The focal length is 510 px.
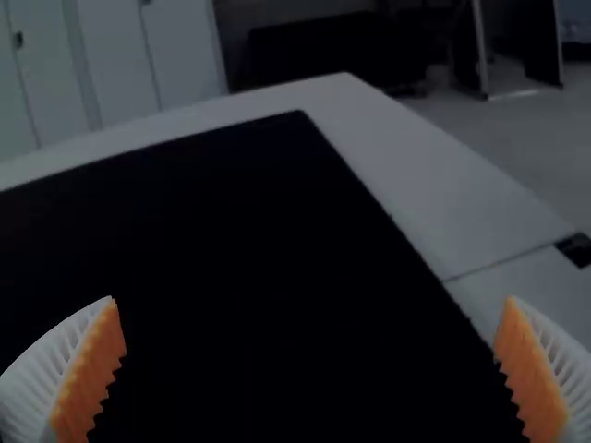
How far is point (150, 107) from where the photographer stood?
138.31 inches

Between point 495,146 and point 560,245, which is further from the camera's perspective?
point 495,146

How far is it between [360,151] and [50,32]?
322.7cm

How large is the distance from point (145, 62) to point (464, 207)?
326.9 cm

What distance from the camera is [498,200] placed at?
22.50 inches

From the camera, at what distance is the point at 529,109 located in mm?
3156

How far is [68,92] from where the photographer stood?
10.689 ft

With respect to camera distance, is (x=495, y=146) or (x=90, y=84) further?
(x=90, y=84)

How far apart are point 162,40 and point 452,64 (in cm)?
218.0

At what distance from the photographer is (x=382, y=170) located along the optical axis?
681mm

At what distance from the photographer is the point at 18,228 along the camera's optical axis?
0.65 meters

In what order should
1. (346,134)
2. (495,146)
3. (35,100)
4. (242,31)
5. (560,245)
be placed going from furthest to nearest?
(242,31)
(35,100)
(495,146)
(346,134)
(560,245)

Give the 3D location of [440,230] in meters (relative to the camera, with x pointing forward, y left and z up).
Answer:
(0.533, -0.149, 0.001)

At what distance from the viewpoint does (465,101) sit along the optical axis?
3.40m

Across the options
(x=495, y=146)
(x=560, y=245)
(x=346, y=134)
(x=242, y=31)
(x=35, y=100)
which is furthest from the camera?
(x=242, y=31)

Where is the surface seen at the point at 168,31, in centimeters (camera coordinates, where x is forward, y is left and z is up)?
(324.9, 94.5, 140.9)

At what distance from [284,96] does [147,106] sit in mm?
2741

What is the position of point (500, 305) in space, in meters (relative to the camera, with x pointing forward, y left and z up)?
(0.418, -0.175, -0.066)

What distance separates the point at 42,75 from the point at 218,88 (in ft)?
4.51

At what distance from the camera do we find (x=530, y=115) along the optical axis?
304.0 centimetres

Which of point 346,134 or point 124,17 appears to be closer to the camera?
point 346,134

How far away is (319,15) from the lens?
4.00 m

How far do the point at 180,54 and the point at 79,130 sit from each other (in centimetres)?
94.7
